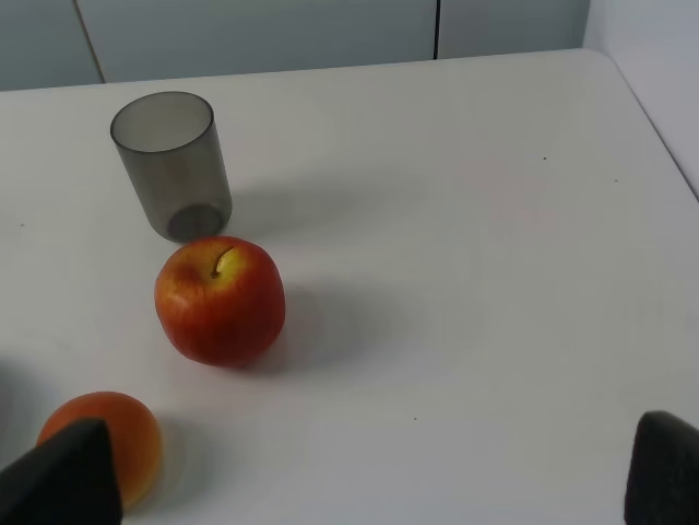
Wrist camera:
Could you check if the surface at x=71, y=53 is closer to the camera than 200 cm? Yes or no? yes
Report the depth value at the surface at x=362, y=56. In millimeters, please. about 773 mm
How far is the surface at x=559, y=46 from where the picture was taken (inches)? about 30.1 in
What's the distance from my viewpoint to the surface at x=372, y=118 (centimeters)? about 59.3 cm
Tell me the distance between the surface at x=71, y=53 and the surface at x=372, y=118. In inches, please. about 16.0 in
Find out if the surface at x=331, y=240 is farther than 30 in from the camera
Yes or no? no
